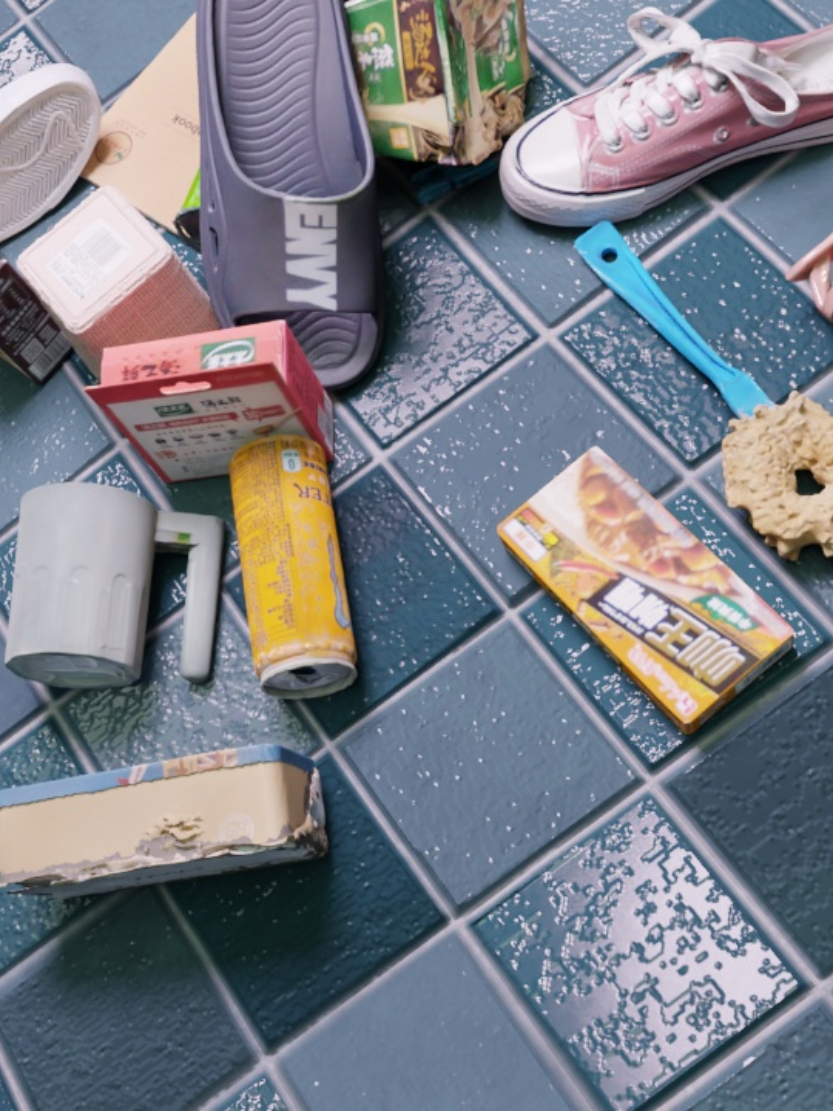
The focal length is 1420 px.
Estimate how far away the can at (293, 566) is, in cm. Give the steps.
Edge pixels: (275, 434), (310, 696)
Real size: about 15.2 cm
Apparent size = sqrt((310 - 275)^2 + (696 - 434)^2) = 264 px
Depth = focal length * real size / apparent size = 1420 * 15.2 / 264 = 81.8 cm
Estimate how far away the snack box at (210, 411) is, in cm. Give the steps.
Edge pixels: (107, 420), (323, 386)
Real size: about 12.8 cm
Apparent size = sqrt((323 - 107)^2 + (420 - 386)^2) = 219 px
Depth = focal length * real size / apparent size = 1420 * 12.8 / 219 = 83.0 cm
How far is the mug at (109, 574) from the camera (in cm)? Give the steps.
Edge pixels: (11, 589), (219, 588)
Real size: about 12.3 cm
Apparent size = sqrt((219 - 11)^2 + (589 - 588)^2) = 208 px
Depth = focal length * real size / apparent size = 1420 * 12.3 / 208 = 84.0 cm
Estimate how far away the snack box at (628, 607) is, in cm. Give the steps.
Edge pixels: (550, 480), (745, 686)
Real size: about 15.3 cm
Apparent size = sqrt((745 - 550)^2 + (686 - 480)^2) = 284 px
Depth = focal length * real size / apparent size = 1420 * 15.3 / 284 = 76.5 cm
